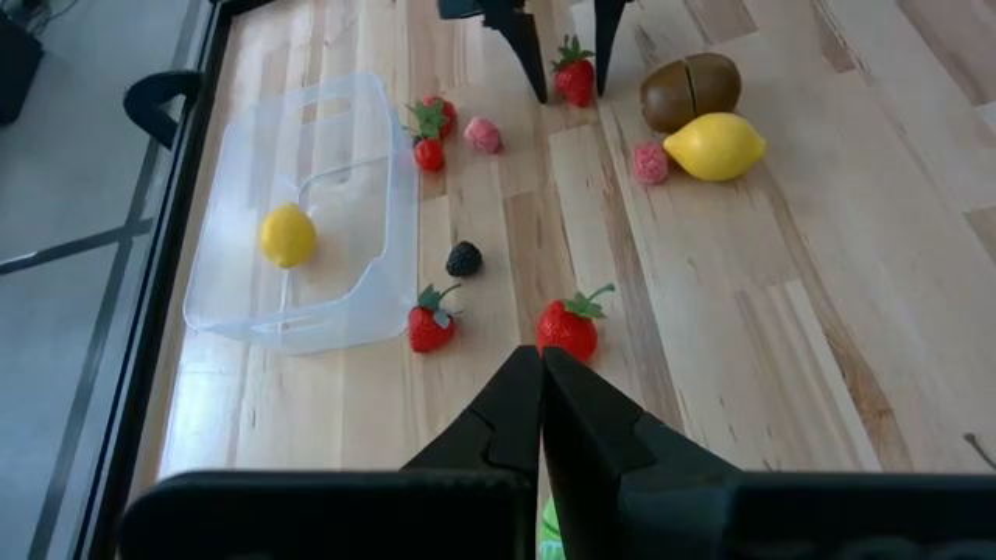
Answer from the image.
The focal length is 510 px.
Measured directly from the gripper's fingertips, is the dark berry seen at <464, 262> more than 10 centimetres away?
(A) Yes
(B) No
(A) Yes

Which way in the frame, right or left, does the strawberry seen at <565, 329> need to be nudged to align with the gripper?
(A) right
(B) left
(B) left

